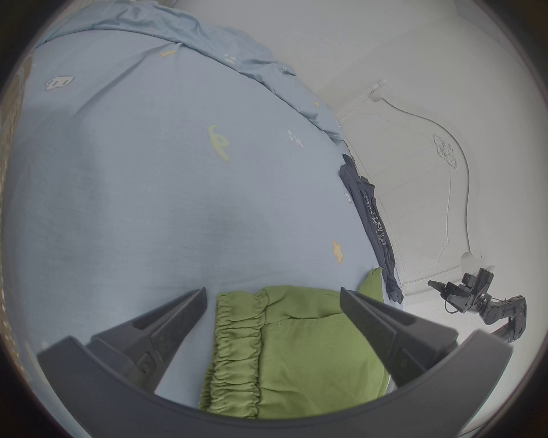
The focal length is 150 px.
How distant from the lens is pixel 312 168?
288mm

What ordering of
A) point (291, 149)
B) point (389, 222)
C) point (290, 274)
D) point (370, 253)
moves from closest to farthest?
point (290, 274) → point (291, 149) → point (370, 253) → point (389, 222)

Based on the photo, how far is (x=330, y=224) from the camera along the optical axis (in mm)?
242

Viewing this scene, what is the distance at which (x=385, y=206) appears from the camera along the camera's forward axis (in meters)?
0.752

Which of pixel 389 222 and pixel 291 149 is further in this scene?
pixel 389 222

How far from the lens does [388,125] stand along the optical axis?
715 mm

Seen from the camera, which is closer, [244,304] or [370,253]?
[244,304]

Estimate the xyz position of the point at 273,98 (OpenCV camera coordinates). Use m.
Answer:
(-0.002, -0.323, 0.331)

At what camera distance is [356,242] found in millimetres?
308

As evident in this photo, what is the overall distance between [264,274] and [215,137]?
0.145 m

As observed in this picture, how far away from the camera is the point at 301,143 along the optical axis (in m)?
0.310

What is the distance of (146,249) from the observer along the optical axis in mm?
68

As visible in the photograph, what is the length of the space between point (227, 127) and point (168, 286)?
174 millimetres

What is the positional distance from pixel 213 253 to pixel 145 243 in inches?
1.75

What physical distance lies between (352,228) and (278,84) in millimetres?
467

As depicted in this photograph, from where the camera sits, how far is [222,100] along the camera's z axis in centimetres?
17.5

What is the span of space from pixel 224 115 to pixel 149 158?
4.85 inches

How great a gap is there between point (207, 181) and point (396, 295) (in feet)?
2.069

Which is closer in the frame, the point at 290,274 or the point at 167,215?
the point at 167,215

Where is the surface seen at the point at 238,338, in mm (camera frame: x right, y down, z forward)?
(-22, 74, 75)

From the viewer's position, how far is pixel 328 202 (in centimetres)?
27.3

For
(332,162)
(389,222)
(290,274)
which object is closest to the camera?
(290,274)

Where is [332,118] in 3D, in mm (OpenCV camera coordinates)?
(285, -486, 602)
